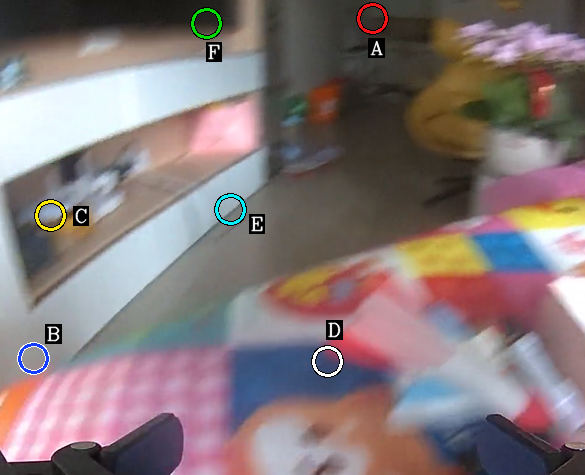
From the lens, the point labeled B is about 1.04 m away.
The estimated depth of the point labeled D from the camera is 0.38 m.
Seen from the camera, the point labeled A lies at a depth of 5.26 m.
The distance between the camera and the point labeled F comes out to 1.94 m.
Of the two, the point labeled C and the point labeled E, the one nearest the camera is the point labeled C.
